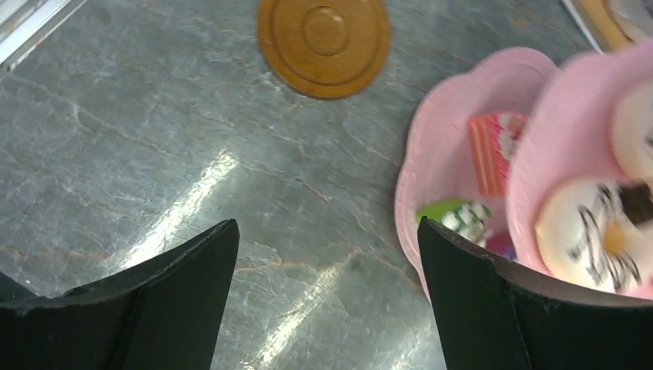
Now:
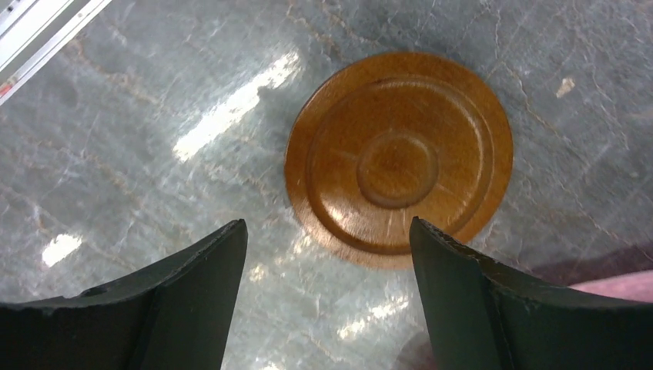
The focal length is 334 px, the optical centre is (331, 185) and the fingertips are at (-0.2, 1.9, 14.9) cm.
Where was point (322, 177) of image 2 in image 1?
[283, 40]
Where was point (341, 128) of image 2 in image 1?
[286, 7]
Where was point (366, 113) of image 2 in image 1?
out of view
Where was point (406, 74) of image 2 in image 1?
out of view
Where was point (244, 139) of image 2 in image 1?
[227, 31]
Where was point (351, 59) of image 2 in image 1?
out of view
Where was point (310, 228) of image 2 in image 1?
[286, 79]
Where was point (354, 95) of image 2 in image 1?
out of view
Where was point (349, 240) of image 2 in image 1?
[311, 81]
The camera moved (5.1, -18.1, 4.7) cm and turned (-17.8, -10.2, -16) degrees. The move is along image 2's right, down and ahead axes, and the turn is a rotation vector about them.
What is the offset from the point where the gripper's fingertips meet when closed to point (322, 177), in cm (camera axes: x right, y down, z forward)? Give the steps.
Same point in image 1: (283, 40)
Lens distortion: small
Corrected for the turn = (283, 40) rotated by (17.8, 10.2, 16) degrees = (406, -108)
Disparity in y = -108 - 177 = -285 px
Pixels from centre = -108 - 185 = -293 px
Depth = (focal length * move down - pixels from centre * move ahead) / disparity = (334 * (-18.1) - (-293) * 4.7) / (-285) = (-6045.4 - (-1377.1)) / (-285) = -4668.3 / (-285) = 16.4 cm
Right of the camera = (x - centre x) * depth / focal length = (322 - 331) * 16.4 / 334 = -0.4 cm
Down from the camera = (y - centre y) * depth / focal length = (177 - 185) * 16.4 / 334 = -0.4 cm
From the fingertips = (right, down, depth) - fingertips = (-0.4, -0.4, 16.4) - (-0.2, 1.9, 14.9) = (-0.2, -2.3, 1.5) cm
Would closing now pinch that exact spot? no
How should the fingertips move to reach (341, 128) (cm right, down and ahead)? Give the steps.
Same point in image 1: (286, 7)
Lens distortion: small
Corrected for the turn = (286, 7) rotated by (17.8, 10.2, 16) degrees = (423, -158)
Disparity in y = -158 - 128 = -286 px
Pixels from centre = -158 - 185 = -343 px
Depth = (focal length * move down - pixels from centre * move ahead) / disparity = (334 * (-18.1) - (-343) * 4.7) / (-286) = (-6045.4 - (-1612.1)) / (-286) = -4433.3 / (-286) = 15.5 cm
Right of the camera = (x - centre x) * depth / focal length = (341 - 331) * 15.5 / 334 = 0.5 cm
Down from the camera = (y - centre y) * depth / focal length = (128 - 185) * 15.5 / 334 = -2.6 cm
From the fingertips = (right, down, depth) - fingertips = (0.5, -2.6, 15.5) - (-0.2, 1.9, 14.9) = (0.7, -4.5, 0.6) cm
Would closing now pinch that exact spot? no
